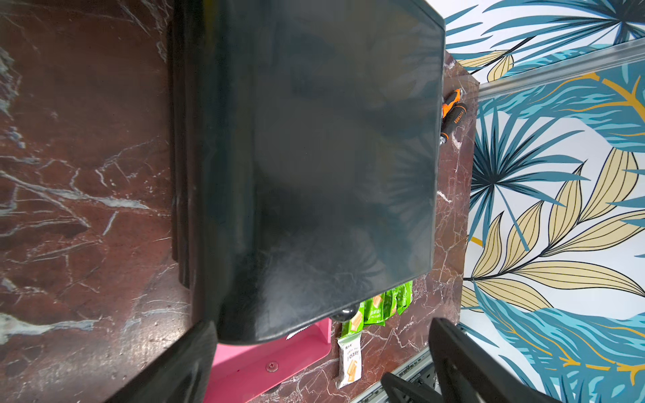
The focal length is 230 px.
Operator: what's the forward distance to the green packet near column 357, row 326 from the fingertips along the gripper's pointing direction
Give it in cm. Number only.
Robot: 19.6
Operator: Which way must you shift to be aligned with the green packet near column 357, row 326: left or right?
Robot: right
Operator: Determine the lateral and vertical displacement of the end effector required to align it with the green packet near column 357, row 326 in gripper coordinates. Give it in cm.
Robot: right: 6.3, then down: 27.3
